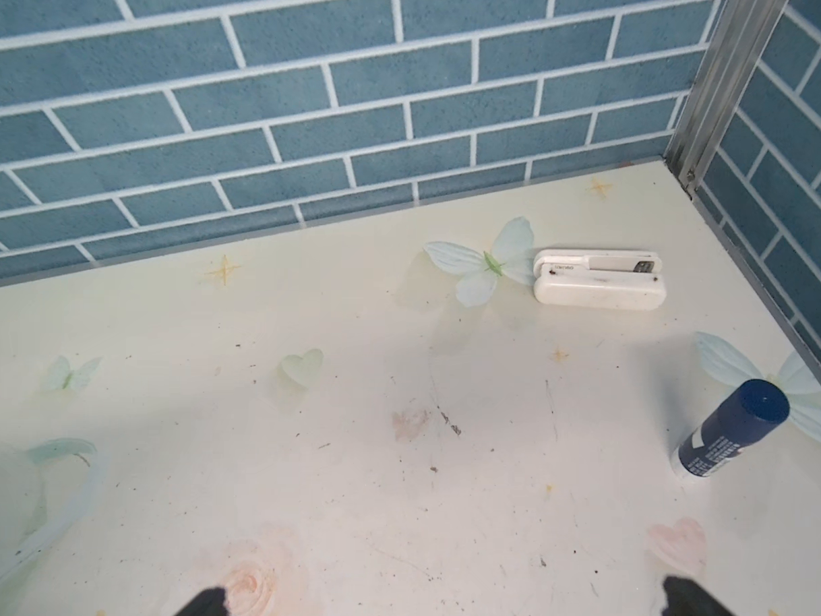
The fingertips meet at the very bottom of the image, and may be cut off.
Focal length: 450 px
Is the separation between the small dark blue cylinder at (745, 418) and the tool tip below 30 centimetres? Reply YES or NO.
YES

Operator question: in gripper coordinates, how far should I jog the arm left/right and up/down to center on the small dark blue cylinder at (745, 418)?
16.7 centimetres right and 5.7 centimetres down

